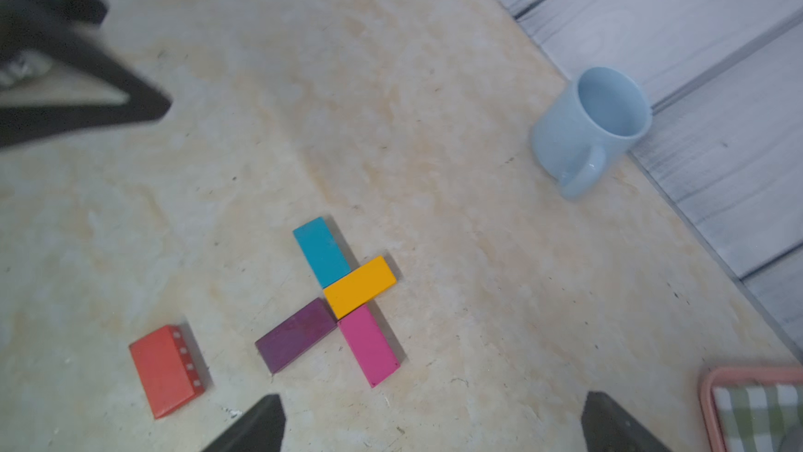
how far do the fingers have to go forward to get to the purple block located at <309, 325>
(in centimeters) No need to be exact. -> 13 cm
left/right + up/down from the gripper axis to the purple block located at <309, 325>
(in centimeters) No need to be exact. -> 11 cm left and 10 cm down
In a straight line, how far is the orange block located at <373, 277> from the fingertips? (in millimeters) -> 196 mm
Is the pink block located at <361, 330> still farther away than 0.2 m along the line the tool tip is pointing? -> nope
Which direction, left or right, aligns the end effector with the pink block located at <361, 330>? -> left
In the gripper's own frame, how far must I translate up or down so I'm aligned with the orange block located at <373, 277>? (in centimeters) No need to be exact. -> 8 cm down
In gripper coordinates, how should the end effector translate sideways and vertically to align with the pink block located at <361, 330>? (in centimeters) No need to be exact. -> 7 cm left and 11 cm down
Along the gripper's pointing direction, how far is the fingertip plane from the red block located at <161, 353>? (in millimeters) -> 103 mm
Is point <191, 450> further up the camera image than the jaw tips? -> nope
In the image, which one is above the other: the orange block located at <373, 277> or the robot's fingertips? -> the orange block located at <373, 277>
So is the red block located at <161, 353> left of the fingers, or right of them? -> left
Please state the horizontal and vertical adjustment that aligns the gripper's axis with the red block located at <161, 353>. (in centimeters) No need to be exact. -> 21 cm left and 10 cm down
